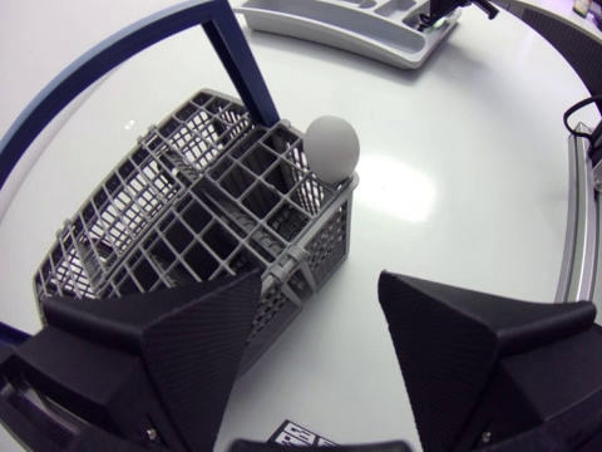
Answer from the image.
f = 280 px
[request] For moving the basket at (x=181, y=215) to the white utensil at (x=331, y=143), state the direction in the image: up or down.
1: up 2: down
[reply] 1
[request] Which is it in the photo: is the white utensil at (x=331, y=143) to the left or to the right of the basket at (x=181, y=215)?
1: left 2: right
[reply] 2
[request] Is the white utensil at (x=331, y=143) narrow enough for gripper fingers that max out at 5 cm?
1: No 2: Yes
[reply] 2
